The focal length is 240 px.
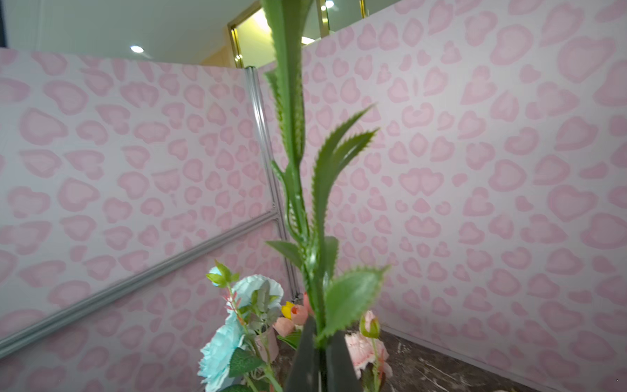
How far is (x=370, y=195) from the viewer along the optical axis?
30.54 inches

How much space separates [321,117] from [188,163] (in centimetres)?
46.2

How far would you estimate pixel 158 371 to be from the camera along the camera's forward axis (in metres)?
0.729

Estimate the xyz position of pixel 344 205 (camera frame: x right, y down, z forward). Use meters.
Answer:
(0.114, 0.033, 0.850)

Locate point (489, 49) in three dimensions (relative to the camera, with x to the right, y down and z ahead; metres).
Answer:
(0.387, -0.299, 0.503)

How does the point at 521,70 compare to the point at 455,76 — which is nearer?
the point at 521,70

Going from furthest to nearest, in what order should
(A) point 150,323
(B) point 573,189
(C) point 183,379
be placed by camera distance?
1. (C) point 183,379
2. (A) point 150,323
3. (B) point 573,189

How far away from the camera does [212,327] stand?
2.803 ft

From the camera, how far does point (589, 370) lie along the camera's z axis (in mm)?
532

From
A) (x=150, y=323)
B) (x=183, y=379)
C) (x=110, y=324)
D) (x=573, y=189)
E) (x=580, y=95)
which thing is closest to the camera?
(x=580, y=95)

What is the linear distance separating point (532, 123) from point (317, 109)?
1.872 ft

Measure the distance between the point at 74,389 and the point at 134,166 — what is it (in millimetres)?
529

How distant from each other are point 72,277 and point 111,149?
306 mm

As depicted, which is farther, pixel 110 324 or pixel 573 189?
pixel 110 324

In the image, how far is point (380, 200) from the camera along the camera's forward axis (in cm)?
75.7

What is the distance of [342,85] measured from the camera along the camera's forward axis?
2.399 feet

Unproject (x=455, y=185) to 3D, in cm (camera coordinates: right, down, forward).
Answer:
(37.7, -2.5, 61.3)

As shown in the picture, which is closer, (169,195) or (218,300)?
(169,195)

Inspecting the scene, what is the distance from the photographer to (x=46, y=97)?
1.781 feet

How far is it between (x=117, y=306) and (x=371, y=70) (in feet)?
3.036

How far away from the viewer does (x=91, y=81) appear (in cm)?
59.4

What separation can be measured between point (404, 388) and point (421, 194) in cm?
50.1

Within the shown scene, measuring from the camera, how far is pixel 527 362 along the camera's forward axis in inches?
23.90
